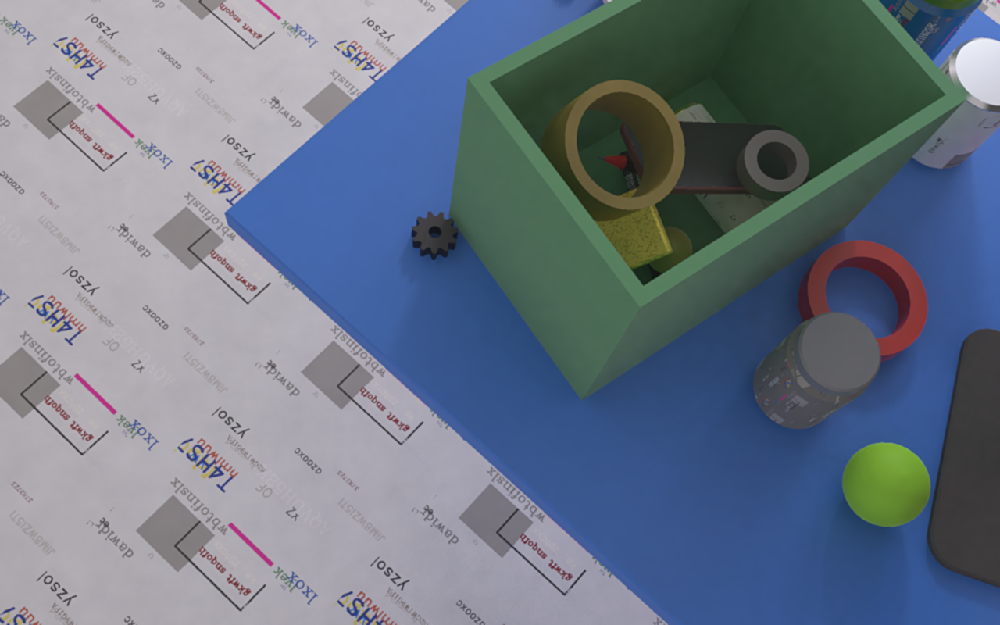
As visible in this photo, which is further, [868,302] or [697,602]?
[868,302]

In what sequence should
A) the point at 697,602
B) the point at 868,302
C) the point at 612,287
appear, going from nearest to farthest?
the point at 612,287 → the point at 697,602 → the point at 868,302

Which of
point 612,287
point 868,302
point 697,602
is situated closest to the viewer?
point 612,287

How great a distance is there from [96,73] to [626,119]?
113.6cm

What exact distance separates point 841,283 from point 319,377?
80.9 centimetres

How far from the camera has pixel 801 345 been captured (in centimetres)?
83.3

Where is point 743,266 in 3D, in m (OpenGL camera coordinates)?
(0.182, 0.035, -0.822)

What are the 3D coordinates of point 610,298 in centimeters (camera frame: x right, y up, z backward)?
(7.5, 1.0, -74.2)

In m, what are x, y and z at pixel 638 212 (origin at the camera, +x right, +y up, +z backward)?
(0.106, 0.077, -0.836)

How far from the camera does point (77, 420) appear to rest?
1.493 metres

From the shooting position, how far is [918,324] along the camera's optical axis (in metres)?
0.942

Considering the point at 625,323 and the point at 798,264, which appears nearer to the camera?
the point at 625,323

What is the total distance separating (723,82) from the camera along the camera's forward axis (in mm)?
1021

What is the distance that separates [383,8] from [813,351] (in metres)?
1.159

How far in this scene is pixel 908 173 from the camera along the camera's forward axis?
1023 millimetres

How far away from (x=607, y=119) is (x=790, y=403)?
0.292 meters

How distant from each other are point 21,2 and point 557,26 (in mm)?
1066

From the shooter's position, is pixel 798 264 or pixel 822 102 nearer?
pixel 822 102

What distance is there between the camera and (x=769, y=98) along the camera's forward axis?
972mm

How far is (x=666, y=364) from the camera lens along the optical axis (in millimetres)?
931

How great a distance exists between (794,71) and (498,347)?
0.340m

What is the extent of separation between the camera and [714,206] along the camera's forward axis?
94.9cm

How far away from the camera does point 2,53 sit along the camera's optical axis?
1676mm
